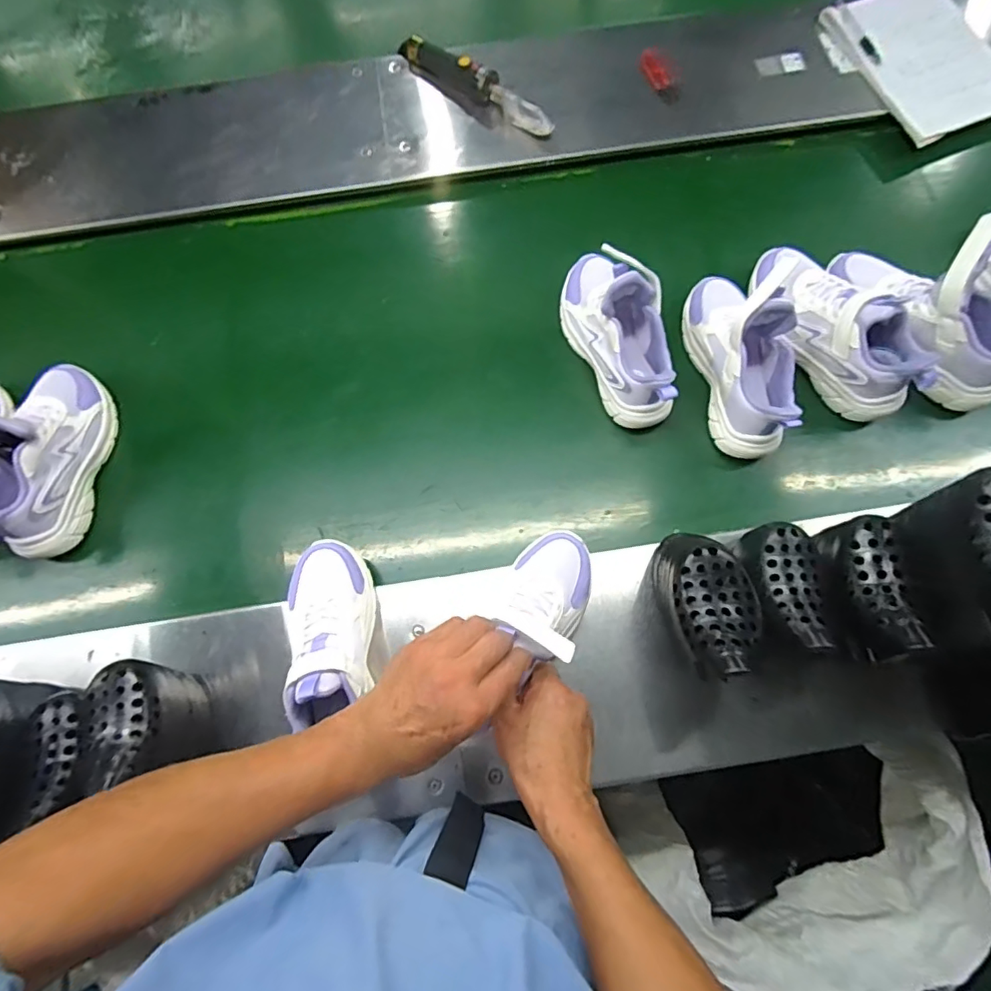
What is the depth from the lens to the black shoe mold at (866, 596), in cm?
50.1
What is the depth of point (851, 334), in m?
0.591
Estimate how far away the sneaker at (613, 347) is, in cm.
64.4
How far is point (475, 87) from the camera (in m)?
0.753
